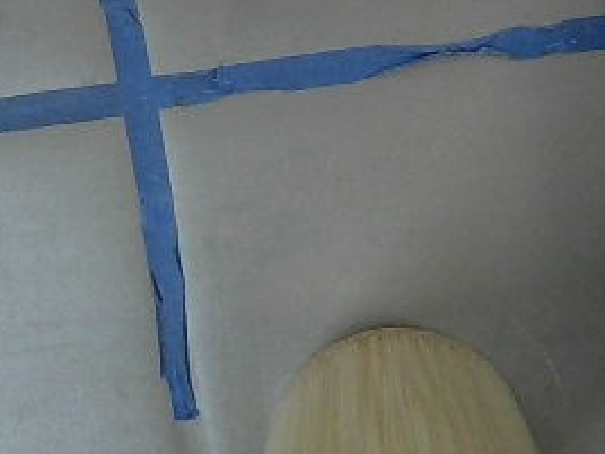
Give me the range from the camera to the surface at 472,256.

Around 31.2 cm.

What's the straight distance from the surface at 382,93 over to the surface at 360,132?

Around 1.3 cm.

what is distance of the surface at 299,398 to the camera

Around 30.1 cm.

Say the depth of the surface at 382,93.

Around 30.0 cm.

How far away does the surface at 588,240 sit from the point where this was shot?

Around 30.9 cm.

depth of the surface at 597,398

Around 32.2 cm.

